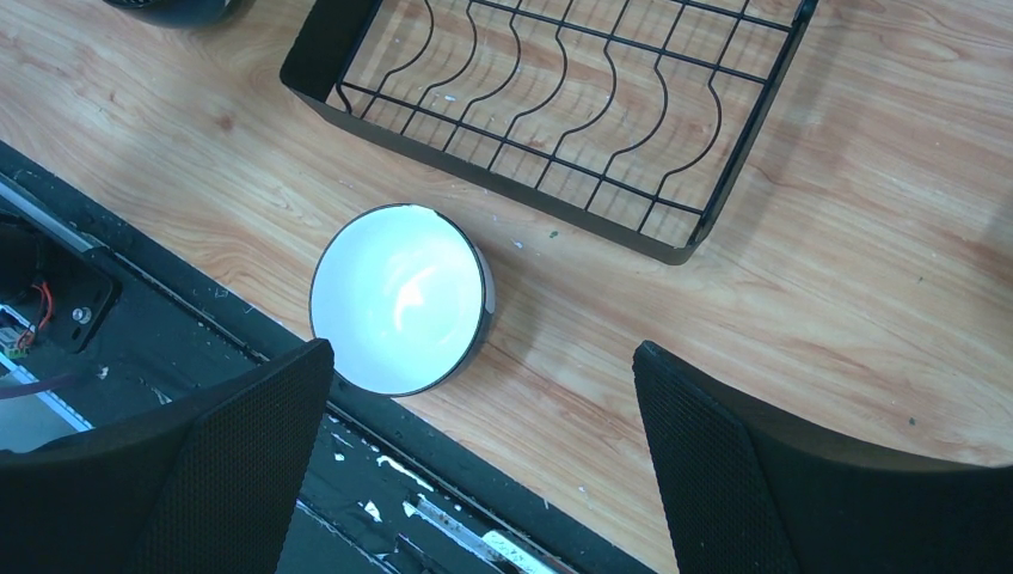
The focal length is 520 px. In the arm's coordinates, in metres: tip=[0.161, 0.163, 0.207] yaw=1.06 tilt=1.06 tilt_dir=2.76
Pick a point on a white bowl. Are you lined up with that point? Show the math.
White bowl: at (403, 293)
Going straight down, the gripper lands at: (562, 364)
Offset right in the picture ≈ -0.103 m
Offset up in the picture ≈ 0.047 m
Picture right, in the arm's axes = (cos(yaw), sin(yaw)) = (cos(1.06), sin(1.06)) = (0.489, 0.872)
Picture up, in the arm's axes = (-sin(yaw), cos(yaw)) = (-0.872, 0.489)
Move = offset right × picture right + offset up × picture up = -0.103 × (0.489, 0.872) + 0.047 × (-0.872, 0.489) = (-0.091, -0.067) m
New position = tip + move = (0.161, 0.163) + (-0.091, -0.067) = (0.070, 0.096) m
Distance to move = √((-0.091)² + (-0.067)²) = 0.113 m
Lined up (within 0.02 m)? 0.113 ≥ 0.02, so no
